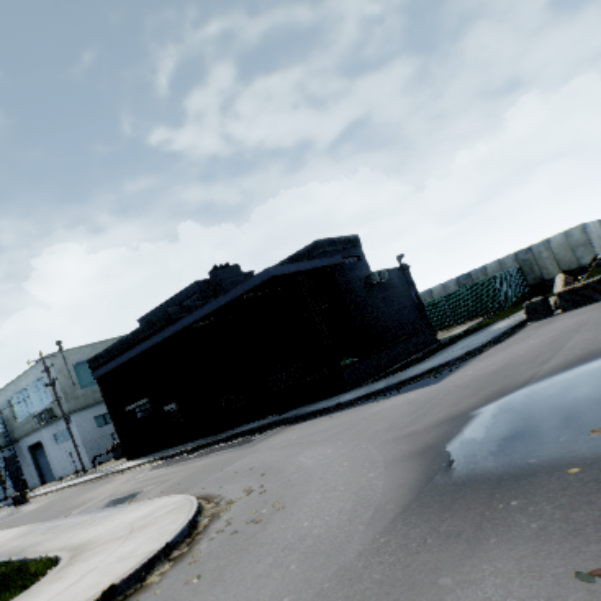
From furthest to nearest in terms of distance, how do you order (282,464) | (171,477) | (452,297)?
(452,297), (171,477), (282,464)

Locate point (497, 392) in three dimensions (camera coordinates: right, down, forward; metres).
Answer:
(4.18, 2.02, 11.28)

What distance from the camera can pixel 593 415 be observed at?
24.0 feet

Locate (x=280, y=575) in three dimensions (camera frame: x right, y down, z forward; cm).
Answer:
(-24, 321, 585)

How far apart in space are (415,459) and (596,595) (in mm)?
5066

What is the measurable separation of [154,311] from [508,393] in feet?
89.0

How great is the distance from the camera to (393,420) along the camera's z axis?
12695 millimetres

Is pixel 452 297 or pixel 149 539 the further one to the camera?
pixel 452 297

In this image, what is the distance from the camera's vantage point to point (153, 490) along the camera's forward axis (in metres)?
16.9

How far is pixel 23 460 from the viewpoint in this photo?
48.7 m

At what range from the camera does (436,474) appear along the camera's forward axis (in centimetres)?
737

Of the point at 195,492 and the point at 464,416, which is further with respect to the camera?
the point at 195,492

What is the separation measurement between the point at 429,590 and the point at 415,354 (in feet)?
75.5

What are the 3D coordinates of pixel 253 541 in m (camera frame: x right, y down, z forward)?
(-0.71, 3.60, 7.50)

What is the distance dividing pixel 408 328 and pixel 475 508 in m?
24.3

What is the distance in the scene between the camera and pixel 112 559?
8.83 m

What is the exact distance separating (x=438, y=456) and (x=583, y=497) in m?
3.31

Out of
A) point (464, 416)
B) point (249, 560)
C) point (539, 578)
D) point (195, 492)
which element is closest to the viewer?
point (539, 578)

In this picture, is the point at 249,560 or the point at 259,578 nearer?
the point at 259,578

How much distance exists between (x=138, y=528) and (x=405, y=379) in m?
10.7

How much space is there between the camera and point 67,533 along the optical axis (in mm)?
13636

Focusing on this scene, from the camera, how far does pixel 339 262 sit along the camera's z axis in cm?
2531

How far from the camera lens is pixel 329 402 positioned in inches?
811
